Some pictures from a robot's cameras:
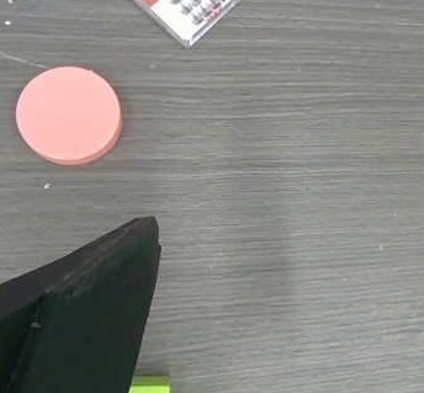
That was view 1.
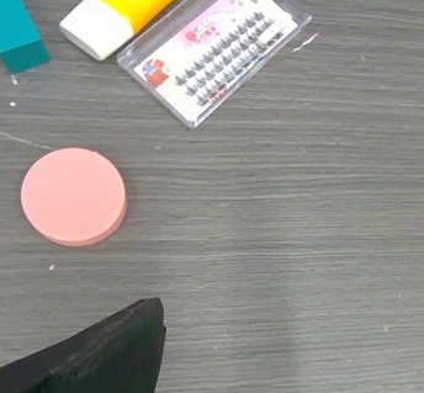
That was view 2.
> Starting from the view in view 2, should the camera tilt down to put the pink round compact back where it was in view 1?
yes
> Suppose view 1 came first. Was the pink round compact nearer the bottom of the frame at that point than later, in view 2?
no
